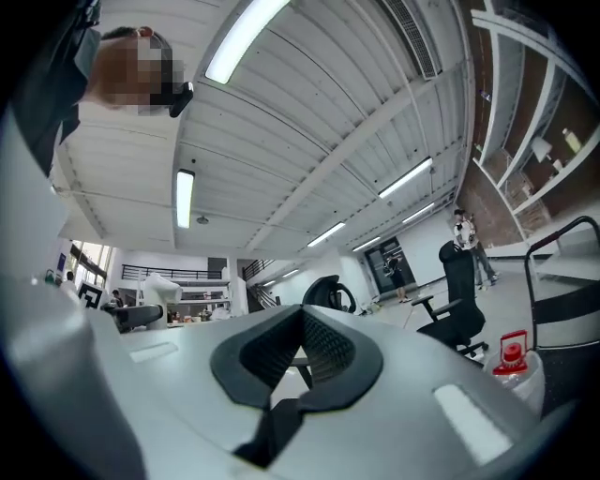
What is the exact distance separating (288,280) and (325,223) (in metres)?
3.092

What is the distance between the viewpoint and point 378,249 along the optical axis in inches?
208.16

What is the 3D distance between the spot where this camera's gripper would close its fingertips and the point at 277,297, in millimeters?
5939

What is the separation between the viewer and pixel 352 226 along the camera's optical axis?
4220mm

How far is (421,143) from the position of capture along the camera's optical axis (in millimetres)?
1847

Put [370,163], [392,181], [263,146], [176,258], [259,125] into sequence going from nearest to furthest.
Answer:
[259,125], [263,146], [370,163], [392,181], [176,258]

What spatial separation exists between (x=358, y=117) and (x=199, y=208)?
2.774 m

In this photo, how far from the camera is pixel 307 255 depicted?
16.834 ft

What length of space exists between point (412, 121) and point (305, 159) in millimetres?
1787

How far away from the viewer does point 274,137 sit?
1.471 m

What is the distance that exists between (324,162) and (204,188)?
182.6 centimetres

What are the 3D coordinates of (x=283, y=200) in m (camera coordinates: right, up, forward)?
(-0.377, 0.645, 2.524)

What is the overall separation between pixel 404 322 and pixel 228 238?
4.650 m

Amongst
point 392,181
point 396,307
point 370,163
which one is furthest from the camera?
point 396,307

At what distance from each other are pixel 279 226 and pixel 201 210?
1.688 metres

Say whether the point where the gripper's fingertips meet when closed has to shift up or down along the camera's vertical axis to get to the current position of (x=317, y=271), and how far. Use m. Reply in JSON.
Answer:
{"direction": "down", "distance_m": 1.280}

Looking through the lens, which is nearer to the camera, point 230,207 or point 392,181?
point 230,207

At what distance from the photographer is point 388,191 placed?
7.528ft

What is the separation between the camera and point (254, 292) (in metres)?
5.652

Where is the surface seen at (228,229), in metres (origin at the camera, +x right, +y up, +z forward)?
(-1.642, 0.133, 2.838)

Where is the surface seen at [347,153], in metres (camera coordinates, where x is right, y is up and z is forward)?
(0.578, 1.102, 1.698)

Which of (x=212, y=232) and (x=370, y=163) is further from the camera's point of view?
(x=212, y=232)

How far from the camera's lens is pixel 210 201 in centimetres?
203.7

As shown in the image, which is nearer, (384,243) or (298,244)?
(298,244)

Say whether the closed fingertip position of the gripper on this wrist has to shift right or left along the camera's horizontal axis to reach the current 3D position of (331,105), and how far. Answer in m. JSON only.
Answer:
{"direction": "right", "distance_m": 0.314}

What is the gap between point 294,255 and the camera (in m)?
4.931

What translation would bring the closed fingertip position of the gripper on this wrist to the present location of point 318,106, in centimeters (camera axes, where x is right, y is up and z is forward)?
(16.2, 148.4, 113.3)
